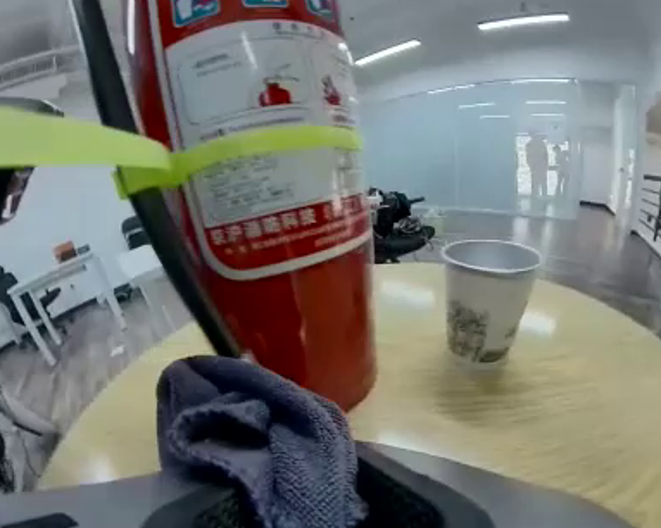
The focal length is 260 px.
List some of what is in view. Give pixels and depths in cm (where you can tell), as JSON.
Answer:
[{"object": "cloth", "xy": [271, 475]}, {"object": "fire extinguisher", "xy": [290, 301], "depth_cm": 12.7}]

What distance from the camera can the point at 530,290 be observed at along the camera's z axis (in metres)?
0.15

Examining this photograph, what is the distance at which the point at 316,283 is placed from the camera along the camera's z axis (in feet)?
0.43

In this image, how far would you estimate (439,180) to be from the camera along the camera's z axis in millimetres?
5040

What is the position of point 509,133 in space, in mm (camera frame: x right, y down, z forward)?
(3080, -2383, 3974)

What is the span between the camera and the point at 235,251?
11.7 cm

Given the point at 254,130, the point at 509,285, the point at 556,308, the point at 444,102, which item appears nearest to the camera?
the point at 254,130

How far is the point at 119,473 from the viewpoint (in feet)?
0.36

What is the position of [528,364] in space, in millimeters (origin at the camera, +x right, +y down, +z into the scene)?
(163, 75, 173)

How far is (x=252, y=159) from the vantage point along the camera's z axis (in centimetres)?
10.8

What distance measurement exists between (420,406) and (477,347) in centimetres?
6.3

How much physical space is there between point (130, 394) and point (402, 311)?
0.30m

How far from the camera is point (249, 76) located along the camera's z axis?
0.10 m

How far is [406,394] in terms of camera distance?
6.61 inches

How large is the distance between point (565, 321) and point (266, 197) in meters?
0.31

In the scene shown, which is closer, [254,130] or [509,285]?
[254,130]

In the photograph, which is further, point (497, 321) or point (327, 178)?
point (497, 321)

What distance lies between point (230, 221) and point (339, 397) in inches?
4.78
